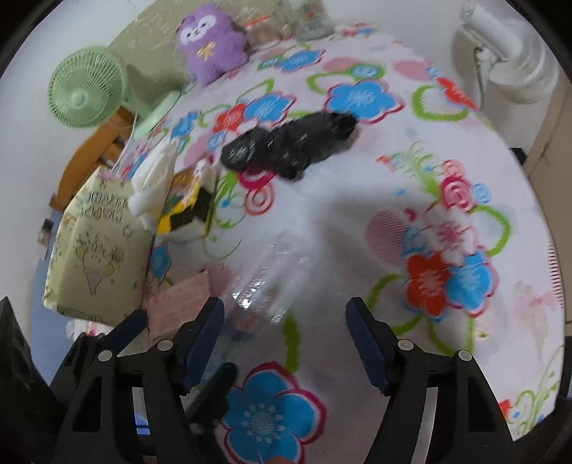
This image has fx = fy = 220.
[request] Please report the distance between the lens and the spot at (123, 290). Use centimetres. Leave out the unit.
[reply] 17.8
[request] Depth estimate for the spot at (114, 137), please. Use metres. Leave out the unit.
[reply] 0.532
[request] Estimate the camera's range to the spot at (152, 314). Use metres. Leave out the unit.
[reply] 0.177
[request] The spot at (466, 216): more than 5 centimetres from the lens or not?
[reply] Yes
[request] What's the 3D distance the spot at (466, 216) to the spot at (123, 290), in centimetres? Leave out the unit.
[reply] 30.0
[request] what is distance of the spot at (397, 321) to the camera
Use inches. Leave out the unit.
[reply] 4.3
